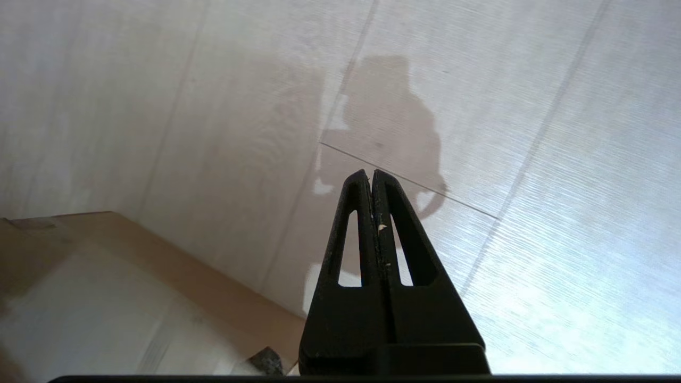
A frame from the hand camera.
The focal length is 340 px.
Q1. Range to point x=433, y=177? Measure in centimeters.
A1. Close to 34.3 cm.

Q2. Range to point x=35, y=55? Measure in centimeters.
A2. Close to 48.8 cm.

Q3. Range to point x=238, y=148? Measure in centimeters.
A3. Close to 40.6 cm.

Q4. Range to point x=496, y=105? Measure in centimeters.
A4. Close to 32.4 cm.

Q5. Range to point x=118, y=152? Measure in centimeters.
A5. Close to 45.5 cm.

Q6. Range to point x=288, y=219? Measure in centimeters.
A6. Close to 39.2 cm.

